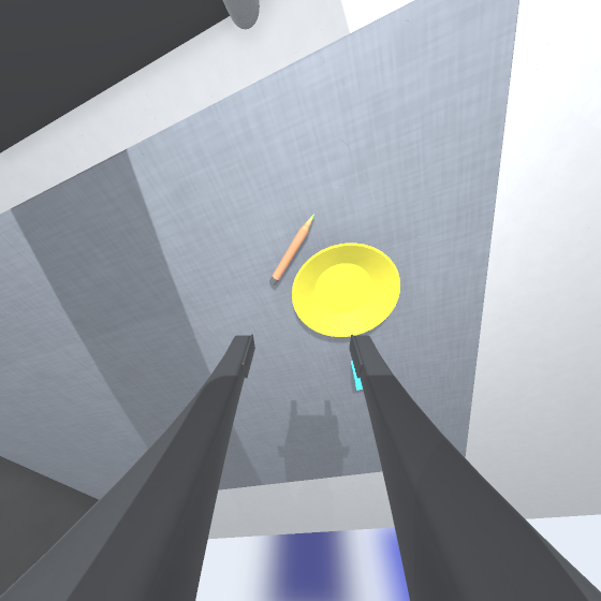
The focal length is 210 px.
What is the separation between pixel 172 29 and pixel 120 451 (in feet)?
3.79

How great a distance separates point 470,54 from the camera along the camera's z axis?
178 mm

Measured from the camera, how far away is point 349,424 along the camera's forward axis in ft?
1.56

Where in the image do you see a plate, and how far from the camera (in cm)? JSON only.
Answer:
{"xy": [346, 290], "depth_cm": 29.3}

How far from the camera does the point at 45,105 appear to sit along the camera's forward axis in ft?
2.11

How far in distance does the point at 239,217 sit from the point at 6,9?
66.9cm

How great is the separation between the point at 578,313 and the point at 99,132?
2.27 metres

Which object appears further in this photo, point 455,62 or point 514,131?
point 514,131

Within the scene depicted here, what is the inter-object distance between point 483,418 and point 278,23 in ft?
7.92

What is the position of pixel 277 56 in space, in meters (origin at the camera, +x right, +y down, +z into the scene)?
(-0.070, -0.736, 0.628)

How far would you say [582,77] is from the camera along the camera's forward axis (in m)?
0.64

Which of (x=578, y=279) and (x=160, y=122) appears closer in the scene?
(x=160, y=122)

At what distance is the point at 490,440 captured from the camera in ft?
5.67

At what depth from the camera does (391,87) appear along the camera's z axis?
18.9cm

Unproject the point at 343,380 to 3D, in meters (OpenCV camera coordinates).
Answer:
(0.083, 0.153, 0.399)

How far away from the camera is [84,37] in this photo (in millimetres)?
492

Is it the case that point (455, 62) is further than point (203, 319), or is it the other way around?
point (203, 319)

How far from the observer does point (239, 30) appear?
0.60m

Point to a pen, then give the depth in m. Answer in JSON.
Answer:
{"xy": [291, 251], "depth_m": 0.259}
